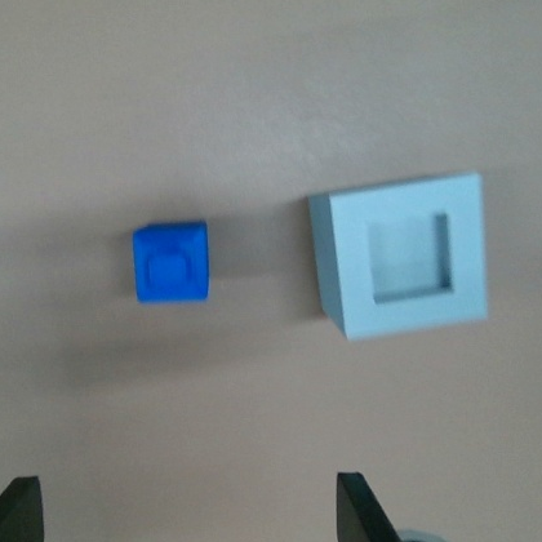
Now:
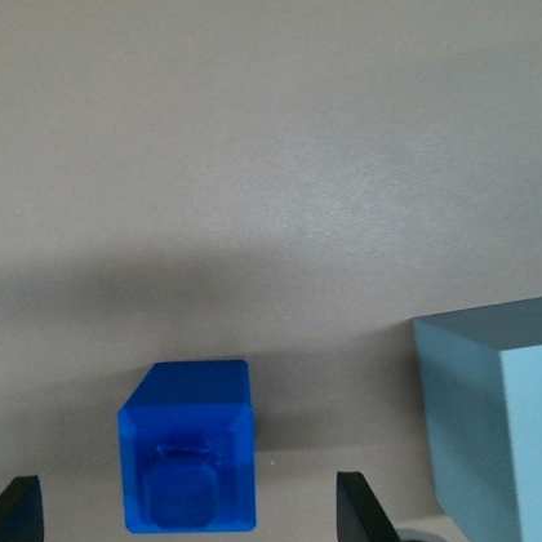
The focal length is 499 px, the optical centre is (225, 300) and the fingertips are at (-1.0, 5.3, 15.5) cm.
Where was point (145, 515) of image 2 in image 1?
[148, 288]
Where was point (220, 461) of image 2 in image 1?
[187, 256]
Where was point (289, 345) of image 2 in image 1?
[232, 212]
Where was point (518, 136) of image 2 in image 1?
[373, 78]
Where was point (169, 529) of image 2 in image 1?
[162, 292]
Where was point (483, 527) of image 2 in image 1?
[334, 304]
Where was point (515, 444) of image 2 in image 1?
[337, 246]
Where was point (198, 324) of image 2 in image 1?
[175, 199]
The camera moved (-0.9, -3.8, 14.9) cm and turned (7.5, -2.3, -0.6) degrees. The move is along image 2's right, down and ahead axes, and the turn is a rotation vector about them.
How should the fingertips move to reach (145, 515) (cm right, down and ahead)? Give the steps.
Same point in image 1: (148, 288)
Lens distortion: small
Corrected for the turn = (148, 288) rotated by (-7.5, 2.3, 0.6) degrees = (168, 353)
Shift in y = 353 - 515 = -162 px
Pixels from centre = 353 - 300 = 53 px
Depth = (focal length * move down - pixels from centre * move ahead) / shift = (499 * (-3.8) - 53 * 14.9) / (-162) = (-1896.2 - 789.7) / (-162) = -2685.9 / (-162) = 16.6 cm
Right of the camera = (x - centre x) * depth / focal length = (145 - 225) * 16.6 / 499 = -2.7 cm
Down from the camera = (y - centre y) * depth / focal length = (515 - 300) * 16.6 / 499 = 7.2 cm
From the fingertips = (right, down, depth) - fingertips = (-2.7, 7.2, 16.6) - (-1.0, 5.3, 15.5) = (-1.7, 1.9, 1.1) cm
Would the fingertips close on that exact spot? no
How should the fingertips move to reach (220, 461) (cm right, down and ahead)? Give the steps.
Same point in image 1: (187, 256)
Lens distortion: small
Corrected for the turn = (187, 256) rotated by (-7.5, 2.3, 0.6) degrees = (207, 321)
Shift in y = 321 - 461 = -140 px
Pixels from centre = 321 - 300 = 21 px
Depth = (focal length * move down - pixels from centre * move ahead) / shift = (499 * (-3.8) - 21 * 14.9) / (-140) = (-1896.2 - 312.9) / (-140) = -2209.1 / (-140) = 15.8 cm
Right of the camera = (x - centre x) * depth / focal length = (220 - 225) * 15.8 / 499 = -0.2 cm
Down from the camera = (y - centre y) * depth / focal length = (461 - 300) * 15.8 / 499 = 5.1 cm
From the fingertips = (right, down, depth) - fingertips = (-0.2, 5.1, 15.8) - (-1.0, 5.3, 15.5) = (0.8, -0.2, 0.3) cm
Would the fingertips close on that exact spot? yes
